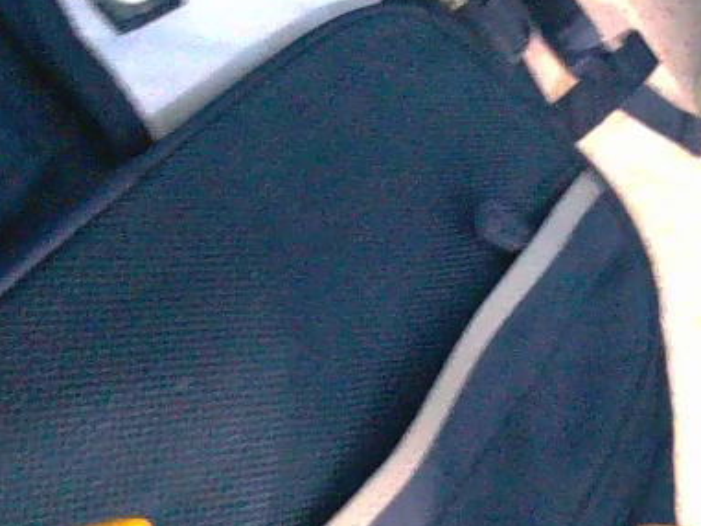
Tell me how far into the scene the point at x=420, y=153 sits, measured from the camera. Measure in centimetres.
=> 23.2
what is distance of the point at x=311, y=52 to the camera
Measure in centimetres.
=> 22.9
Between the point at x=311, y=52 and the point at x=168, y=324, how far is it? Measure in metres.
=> 0.099
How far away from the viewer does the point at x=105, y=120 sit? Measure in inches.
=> 7.8
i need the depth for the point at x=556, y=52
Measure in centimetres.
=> 37.4
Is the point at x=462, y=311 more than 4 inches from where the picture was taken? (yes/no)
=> Yes
